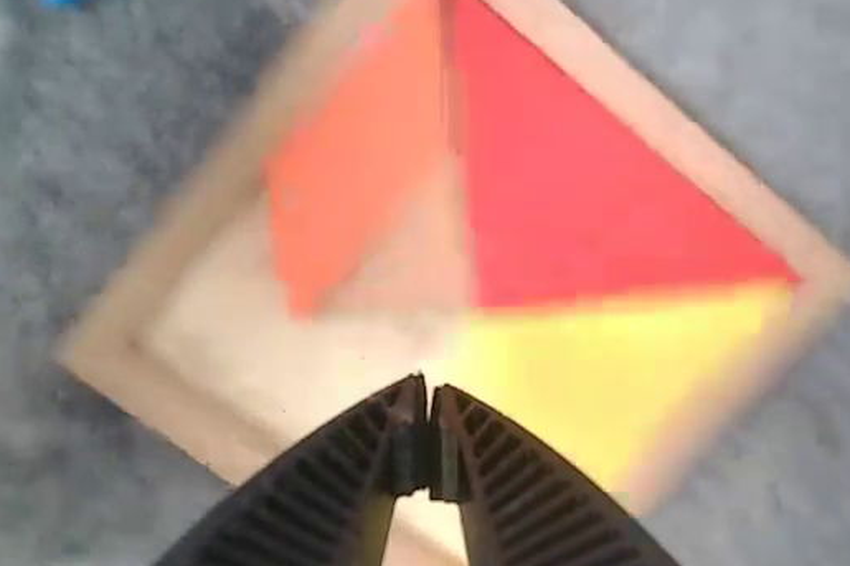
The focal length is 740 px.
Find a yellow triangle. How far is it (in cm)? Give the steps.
Position in the image: (619, 370)
Edges: (615, 302), (633, 460)
Size in the image = √((633 − 615)² + (460 − 302)²) = 159 px
Physical size ≈ 3.6 cm
Depth = focal length × physical size / size in the image = 740 × 3.6 / 159 = 16.8 cm
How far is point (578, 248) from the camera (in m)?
0.154
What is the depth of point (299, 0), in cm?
15.1
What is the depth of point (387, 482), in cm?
10.7
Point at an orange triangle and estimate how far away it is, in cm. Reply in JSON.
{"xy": [363, 165], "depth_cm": 14.9}
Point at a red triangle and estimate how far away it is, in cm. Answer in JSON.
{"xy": [586, 182], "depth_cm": 15.2}
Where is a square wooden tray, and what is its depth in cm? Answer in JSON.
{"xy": [268, 139], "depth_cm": 14.9}
